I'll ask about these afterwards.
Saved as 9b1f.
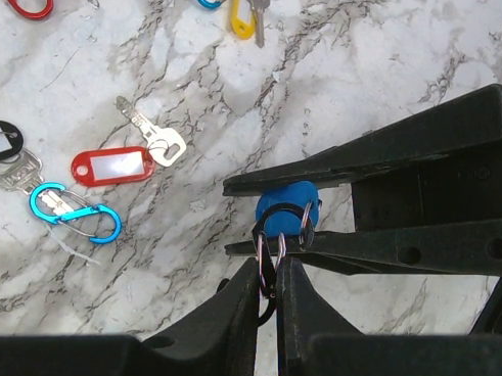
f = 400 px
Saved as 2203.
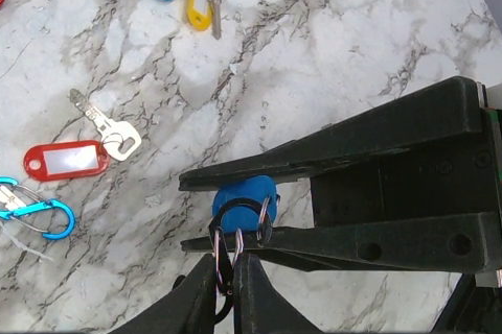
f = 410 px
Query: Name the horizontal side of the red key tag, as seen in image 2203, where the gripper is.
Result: right
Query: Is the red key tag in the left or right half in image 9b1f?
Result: left
